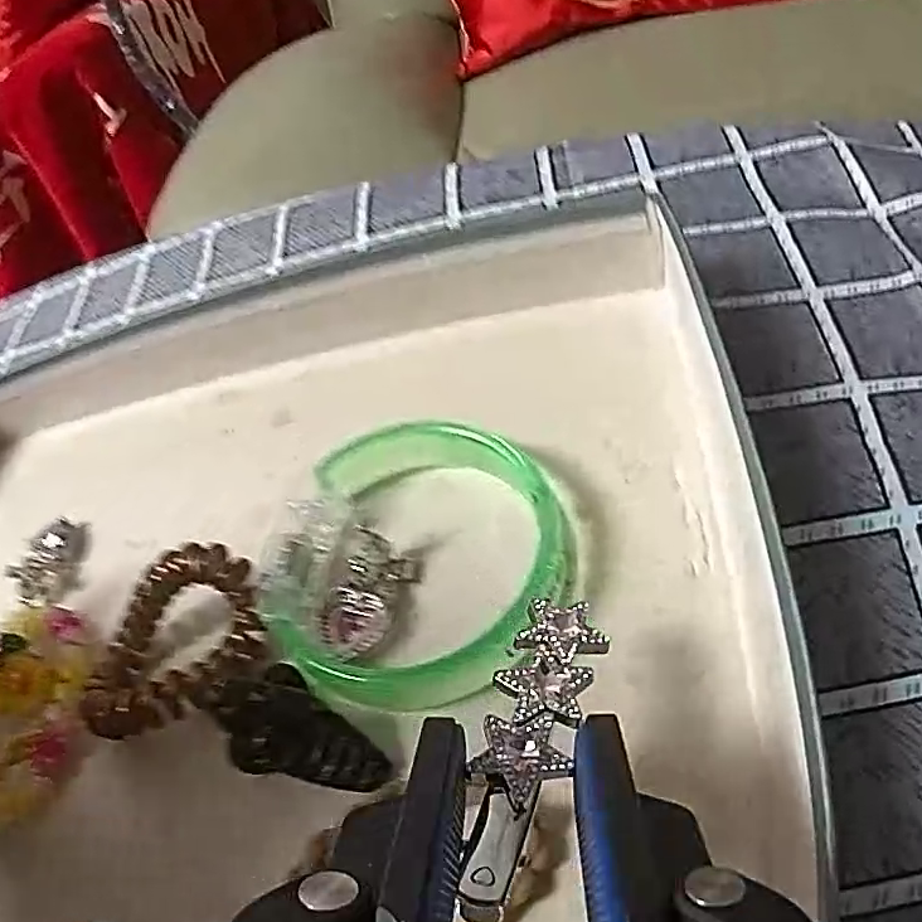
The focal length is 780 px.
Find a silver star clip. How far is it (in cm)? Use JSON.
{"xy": [558, 630], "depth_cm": 13.9}
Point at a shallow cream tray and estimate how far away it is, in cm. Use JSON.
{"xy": [566, 334], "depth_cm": 22.8}
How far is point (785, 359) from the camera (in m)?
0.21
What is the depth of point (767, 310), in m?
0.22
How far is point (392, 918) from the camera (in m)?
0.07
